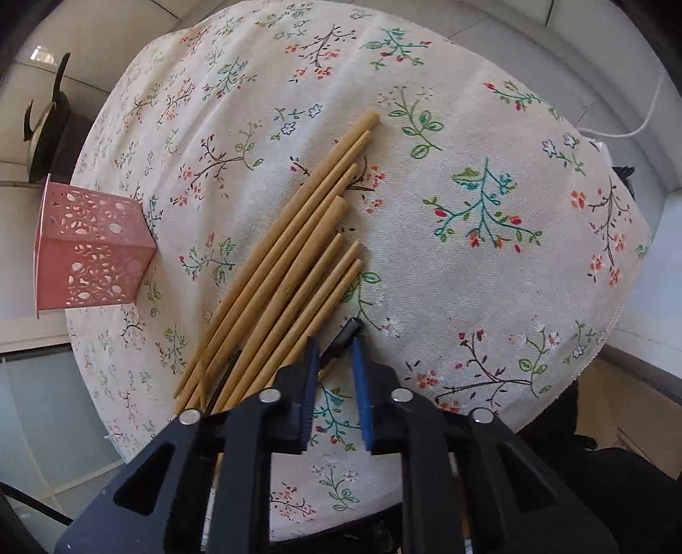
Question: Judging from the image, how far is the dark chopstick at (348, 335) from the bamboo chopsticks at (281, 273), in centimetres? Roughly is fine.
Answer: Approximately 5 cm

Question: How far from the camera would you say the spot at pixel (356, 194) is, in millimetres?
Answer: Approximately 123 mm

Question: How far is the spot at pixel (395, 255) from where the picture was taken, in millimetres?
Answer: Approximately 117 mm

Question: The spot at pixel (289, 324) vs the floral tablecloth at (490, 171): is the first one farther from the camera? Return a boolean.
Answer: True

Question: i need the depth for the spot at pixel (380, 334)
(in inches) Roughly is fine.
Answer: Approximately 5 in

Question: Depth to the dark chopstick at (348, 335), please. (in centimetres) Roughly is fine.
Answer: Approximately 12 cm

